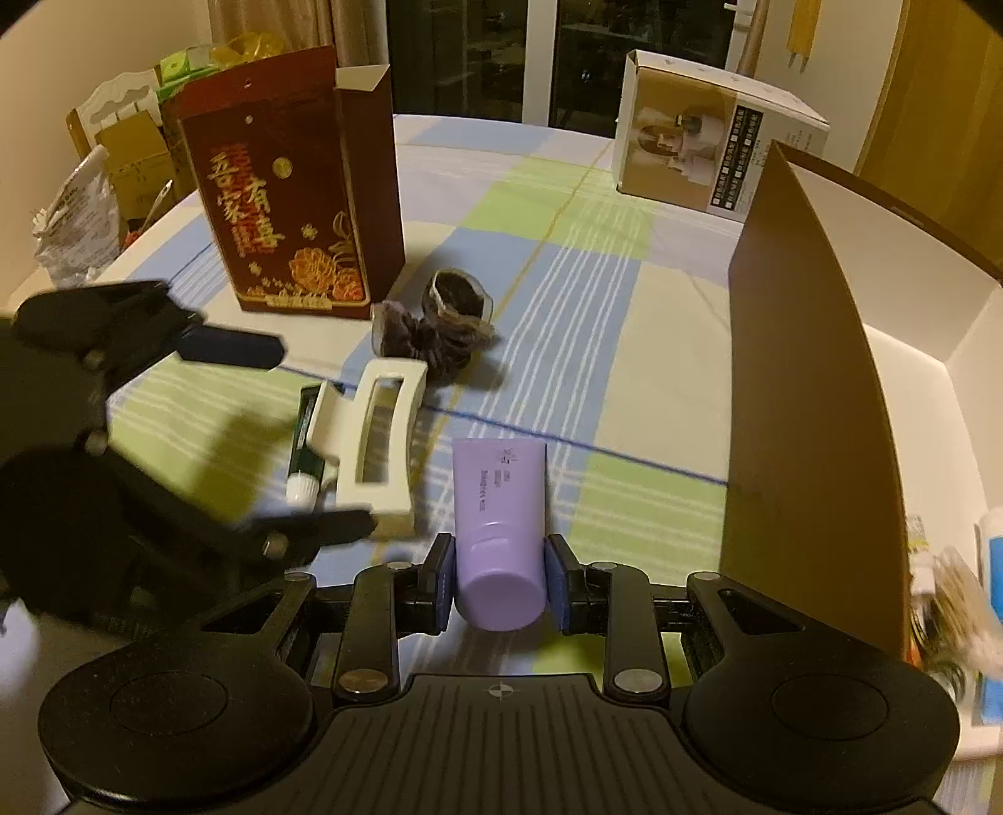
Prompt: I need the box at column 290, row 136 at the purple tube. Do I move it left or right in the picture?
Response: Right.

Prompt: In the image, to move the box at column 290, row 136 to the purple tube, is the direction down or up?
Response: Down.

Prompt: Can you confirm whether the purple tube is wider than 1 centimetre?
Response: Yes.

